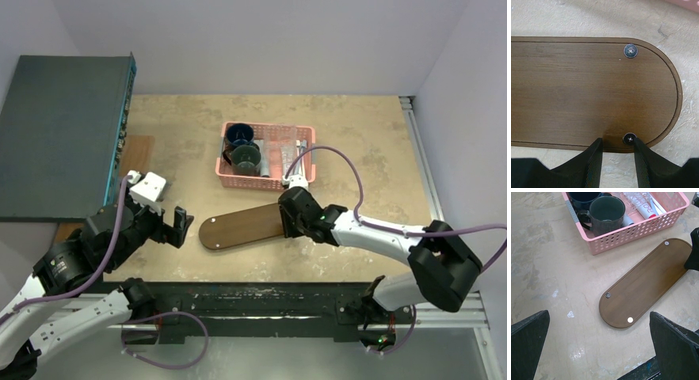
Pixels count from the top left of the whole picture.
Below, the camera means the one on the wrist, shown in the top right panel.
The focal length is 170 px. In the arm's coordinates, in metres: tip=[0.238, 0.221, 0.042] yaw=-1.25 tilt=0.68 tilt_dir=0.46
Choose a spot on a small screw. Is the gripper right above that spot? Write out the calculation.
Small screw: pixel (629, 138)
Where the gripper would land: (621, 131)
Error right in the image ~ 0.008 m
Error up in the image ~ -0.007 m
Image right, in the arm's axes = (cos(yaw), sin(yaw)) = (cos(-1.25), sin(-1.25)) = (0.315, -0.949)
Image up, in the arm's axes = (-sin(yaw), cos(yaw)) = (0.949, 0.315)
Move = error right * image right + error up * image up = 0.008 * (0.315, -0.949) + (-0.007) * (0.949, 0.315) = (-0.004, -0.010) m
Goal = tip + move = (0.238, 0.221) + (-0.004, -0.010) = (0.234, 0.211) m
Length of the move = sqrt((-0.004)**2 + (-0.010)**2) = 0.011 m
Lined up (within 0.02 m)? 0.011 < 0.02, so yes
